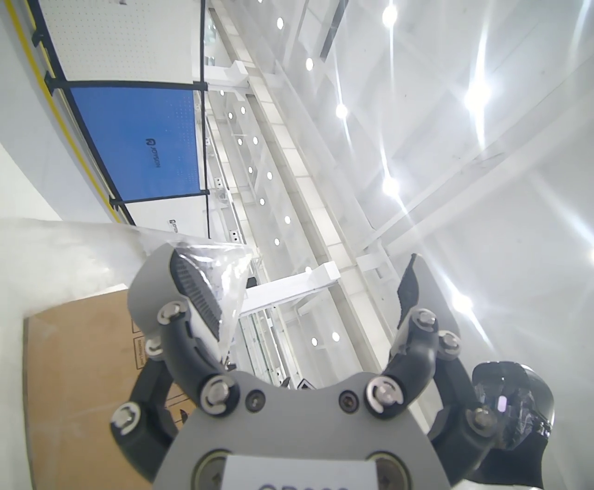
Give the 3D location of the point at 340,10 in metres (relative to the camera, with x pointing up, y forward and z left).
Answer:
(4.885, 4.303, -0.763)

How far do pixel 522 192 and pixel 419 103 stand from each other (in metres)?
2.293

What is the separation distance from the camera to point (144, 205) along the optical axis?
287.5 cm

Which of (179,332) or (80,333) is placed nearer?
(179,332)

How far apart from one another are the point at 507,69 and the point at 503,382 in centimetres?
454.3

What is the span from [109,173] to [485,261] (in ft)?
18.599

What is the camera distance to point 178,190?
2885 mm

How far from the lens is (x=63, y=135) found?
166.0 cm

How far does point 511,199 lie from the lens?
3.365 m

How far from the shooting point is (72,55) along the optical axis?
1392 millimetres

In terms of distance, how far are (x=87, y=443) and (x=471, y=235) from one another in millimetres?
4987

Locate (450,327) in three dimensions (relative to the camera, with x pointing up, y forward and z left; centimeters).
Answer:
(-3.2, 8.2, -5.6)

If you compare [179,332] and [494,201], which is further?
[494,201]

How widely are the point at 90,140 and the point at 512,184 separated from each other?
18.019ft

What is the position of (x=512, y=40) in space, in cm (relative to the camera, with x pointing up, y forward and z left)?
(290.2, 268.4, -296.4)

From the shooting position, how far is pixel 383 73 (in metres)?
4.211

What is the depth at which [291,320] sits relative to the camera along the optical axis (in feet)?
23.465

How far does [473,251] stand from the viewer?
12.985 feet

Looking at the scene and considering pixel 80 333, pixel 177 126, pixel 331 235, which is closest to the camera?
pixel 80 333

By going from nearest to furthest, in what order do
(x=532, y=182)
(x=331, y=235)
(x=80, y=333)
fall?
(x=80, y=333) < (x=532, y=182) < (x=331, y=235)

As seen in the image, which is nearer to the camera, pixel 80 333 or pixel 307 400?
pixel 307 400

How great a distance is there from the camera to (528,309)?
340.5cm

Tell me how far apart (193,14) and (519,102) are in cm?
428.4
